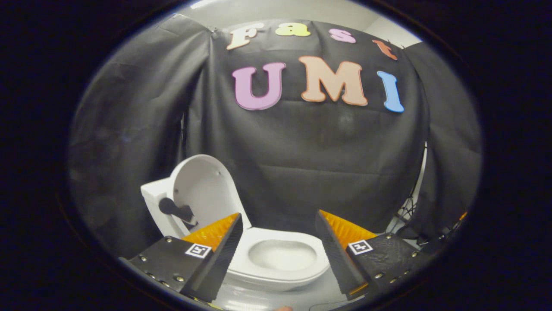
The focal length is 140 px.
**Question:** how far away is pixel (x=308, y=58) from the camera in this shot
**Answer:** 54.4 cm

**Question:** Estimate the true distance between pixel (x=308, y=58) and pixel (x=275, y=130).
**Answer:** 49.5 cm

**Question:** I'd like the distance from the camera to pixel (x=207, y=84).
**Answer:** 68.9 cm

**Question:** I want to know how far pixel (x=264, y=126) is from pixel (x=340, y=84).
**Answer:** 47.7 cm

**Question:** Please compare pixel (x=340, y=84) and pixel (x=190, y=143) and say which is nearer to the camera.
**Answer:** pixel (x=340, y=84)

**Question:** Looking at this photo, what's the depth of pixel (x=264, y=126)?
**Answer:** 71.0 cm

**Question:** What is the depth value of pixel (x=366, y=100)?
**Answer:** 56.7 cm

